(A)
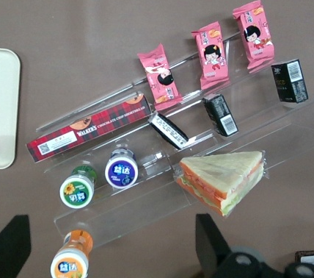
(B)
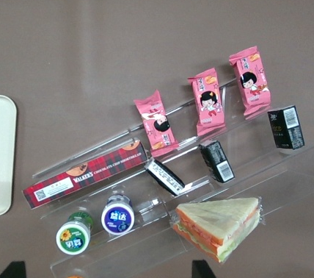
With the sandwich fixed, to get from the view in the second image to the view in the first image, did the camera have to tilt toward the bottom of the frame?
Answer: Yes
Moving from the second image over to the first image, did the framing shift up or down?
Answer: Down
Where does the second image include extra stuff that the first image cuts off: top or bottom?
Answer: Top
